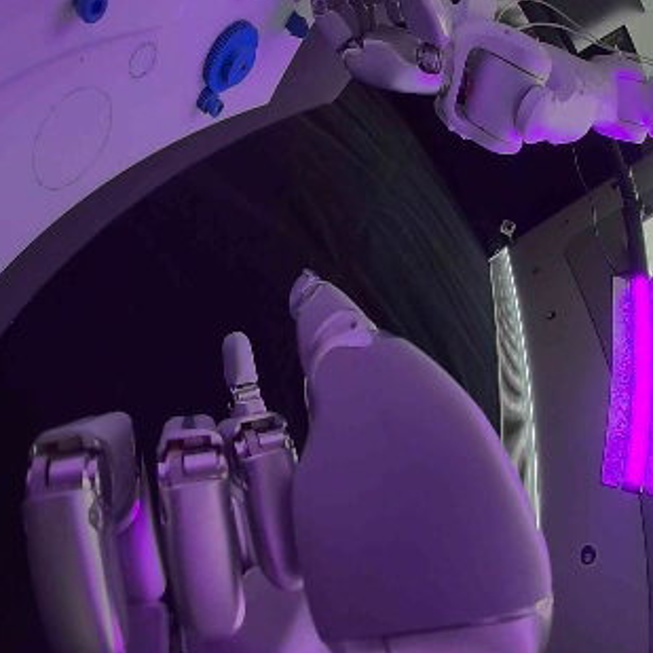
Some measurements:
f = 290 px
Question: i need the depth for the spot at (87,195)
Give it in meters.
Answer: ~0.19 metres.

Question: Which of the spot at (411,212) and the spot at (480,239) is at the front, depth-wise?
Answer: The spot at (411,212).

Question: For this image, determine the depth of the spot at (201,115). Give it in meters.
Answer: ~0.26 metres.

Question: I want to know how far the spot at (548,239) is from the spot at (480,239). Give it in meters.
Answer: ~0.77 metres.

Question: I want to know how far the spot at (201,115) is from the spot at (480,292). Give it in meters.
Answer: ~2.34 metres.

